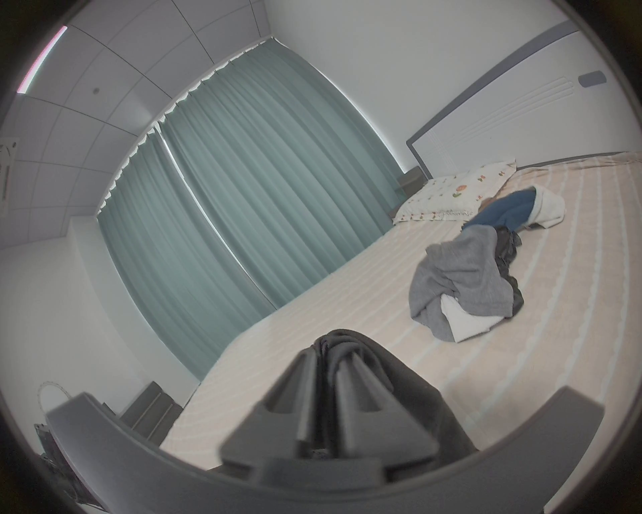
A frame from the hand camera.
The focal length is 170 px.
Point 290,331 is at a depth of 765 millimeters.
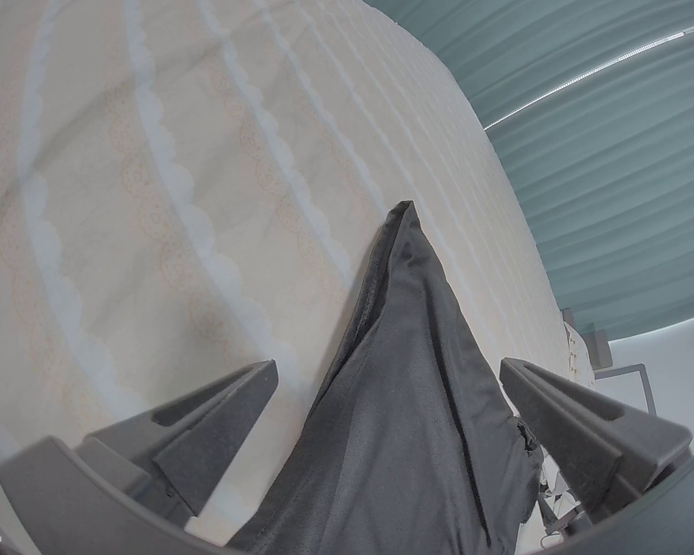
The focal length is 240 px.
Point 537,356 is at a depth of 488 millimeters.
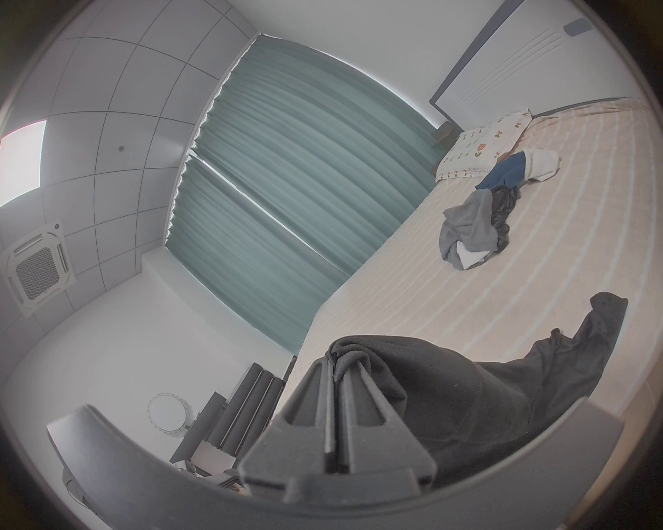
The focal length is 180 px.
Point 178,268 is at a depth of 2307 millimeters.
